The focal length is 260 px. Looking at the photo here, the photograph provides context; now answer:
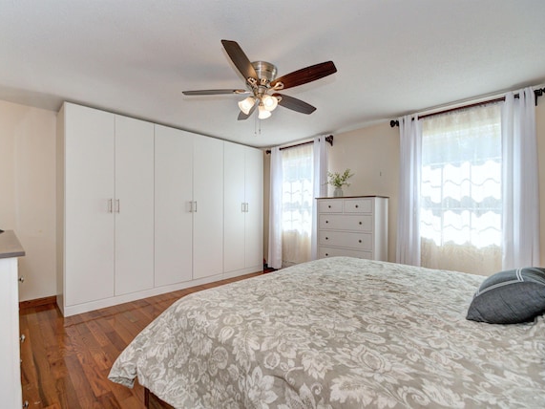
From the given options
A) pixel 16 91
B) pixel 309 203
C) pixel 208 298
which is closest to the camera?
pixel 208 298

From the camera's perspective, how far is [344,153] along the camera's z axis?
402cm

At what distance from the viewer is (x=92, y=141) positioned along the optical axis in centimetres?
286

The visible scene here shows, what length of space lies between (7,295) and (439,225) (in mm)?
3691

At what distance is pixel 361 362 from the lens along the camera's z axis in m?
0.84

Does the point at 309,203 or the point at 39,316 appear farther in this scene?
the point at 309,203

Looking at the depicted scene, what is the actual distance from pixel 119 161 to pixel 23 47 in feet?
4.58

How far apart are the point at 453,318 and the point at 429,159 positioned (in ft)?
8.01

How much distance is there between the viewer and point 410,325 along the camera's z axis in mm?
1113

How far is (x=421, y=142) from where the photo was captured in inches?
125

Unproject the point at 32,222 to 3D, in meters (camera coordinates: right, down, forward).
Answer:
(-2.85, 0.21, 2.97)

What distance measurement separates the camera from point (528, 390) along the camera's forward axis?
2.35ft

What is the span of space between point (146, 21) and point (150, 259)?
2.68m

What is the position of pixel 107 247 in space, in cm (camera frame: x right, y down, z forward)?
(-195, 50, 297)

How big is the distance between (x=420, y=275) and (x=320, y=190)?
2.37 metres

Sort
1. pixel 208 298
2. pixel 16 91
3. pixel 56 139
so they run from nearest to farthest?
pixel 208 298, pixel 16 91, pixel 56 139

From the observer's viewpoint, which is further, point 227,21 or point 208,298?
point 227,21

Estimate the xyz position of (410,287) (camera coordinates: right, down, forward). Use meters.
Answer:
(0.87, 0.52, 1.64)

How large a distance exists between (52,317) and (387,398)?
3384 millimetres

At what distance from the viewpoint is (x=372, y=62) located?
211 cm

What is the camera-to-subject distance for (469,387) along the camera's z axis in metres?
0.73

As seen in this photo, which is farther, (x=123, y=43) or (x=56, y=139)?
(x=56, y=139)

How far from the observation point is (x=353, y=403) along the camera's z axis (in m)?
0.70
